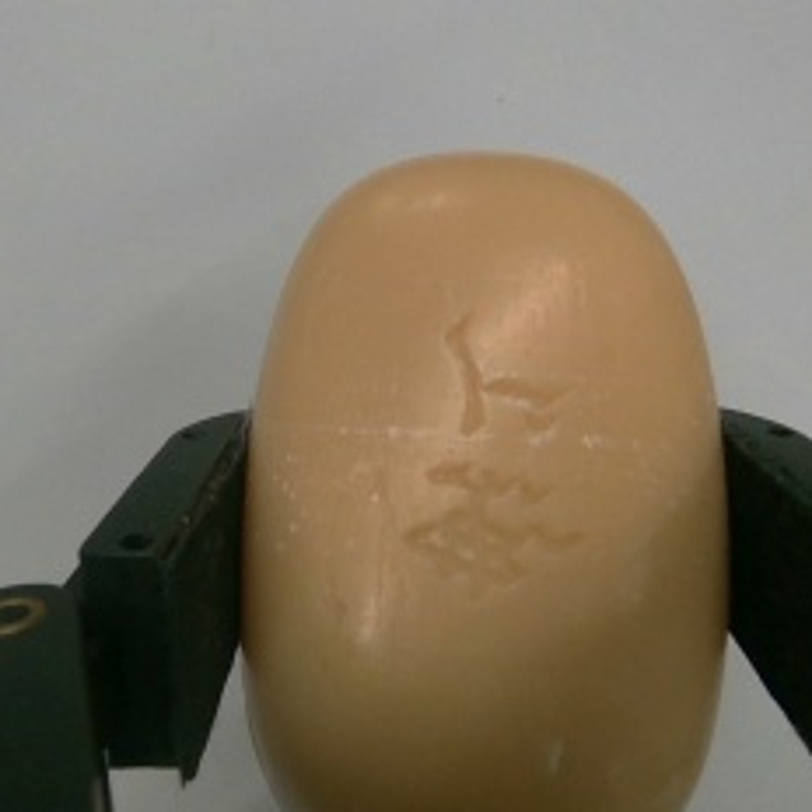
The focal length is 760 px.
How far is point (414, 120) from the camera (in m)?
0.197
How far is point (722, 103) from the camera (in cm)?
20.0
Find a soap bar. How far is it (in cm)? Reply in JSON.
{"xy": [484, 558], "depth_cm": 7.6}
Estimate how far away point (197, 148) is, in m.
0.193
